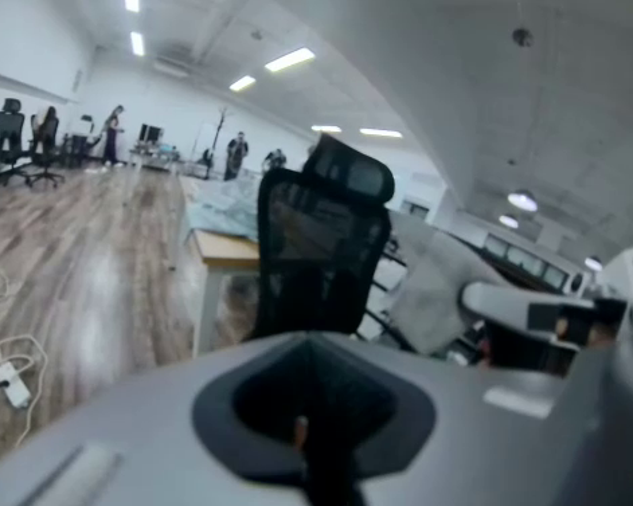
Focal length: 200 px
depth check: the spot at (485,181) vs the spot at (165,145), which is farther
spot at (485,181)
Using depth, how far is the spot at (117,282) from the spot at (485,181), in feet? Leave out the unit.
23.0
Out of the spot at (246,79) and the spot at (218,228), which is closer in?
spot at (218,228)
depth of the spot at (117,282)
In feet, please. Leave out the unit.
3.4
how far away is the spot at (202,105) from the camera in this shot
In feet, please. Leave out the unit.
12.6
Let me know the depth of the spot at (247,93). In feet, please. Leave out the unit.
13.8
